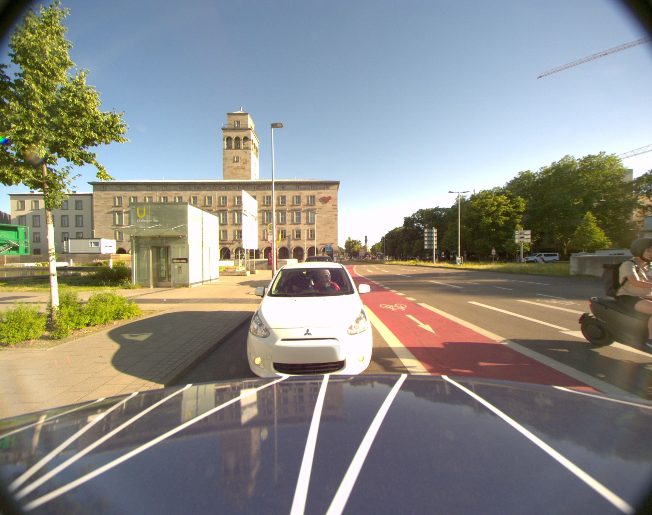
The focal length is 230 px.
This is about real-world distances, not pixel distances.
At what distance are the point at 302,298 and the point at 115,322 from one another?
467cm

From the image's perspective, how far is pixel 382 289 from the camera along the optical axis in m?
11.2

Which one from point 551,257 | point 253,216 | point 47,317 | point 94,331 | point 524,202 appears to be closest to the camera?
point 94,331

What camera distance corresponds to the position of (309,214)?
5588 centimetres

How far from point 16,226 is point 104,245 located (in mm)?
20357

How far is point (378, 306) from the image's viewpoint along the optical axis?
755 centimetres

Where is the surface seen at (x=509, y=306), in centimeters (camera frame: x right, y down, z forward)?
(567, 143, 713)

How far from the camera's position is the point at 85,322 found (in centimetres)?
481

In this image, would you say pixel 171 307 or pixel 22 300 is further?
pixel 22 300

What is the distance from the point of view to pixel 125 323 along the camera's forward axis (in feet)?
18.3

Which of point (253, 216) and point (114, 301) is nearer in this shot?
point (114, 301)

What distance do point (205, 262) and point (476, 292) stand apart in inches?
540

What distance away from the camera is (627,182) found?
5263 centimetres

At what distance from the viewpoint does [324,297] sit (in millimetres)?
4378

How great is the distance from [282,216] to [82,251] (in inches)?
1547

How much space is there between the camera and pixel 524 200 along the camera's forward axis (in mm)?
52500

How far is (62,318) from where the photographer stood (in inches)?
180

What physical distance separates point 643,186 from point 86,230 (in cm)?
12965

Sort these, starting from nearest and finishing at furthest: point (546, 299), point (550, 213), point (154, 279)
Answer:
point (546, 299), point (154, 279), point (550, 213)

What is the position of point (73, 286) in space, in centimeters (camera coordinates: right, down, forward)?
(-1305, 134, 1175)

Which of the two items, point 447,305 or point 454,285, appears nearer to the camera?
point 447,305

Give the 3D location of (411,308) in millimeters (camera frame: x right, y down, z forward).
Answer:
(2657, 1526, 7241)

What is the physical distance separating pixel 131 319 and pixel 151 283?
6.95 metres
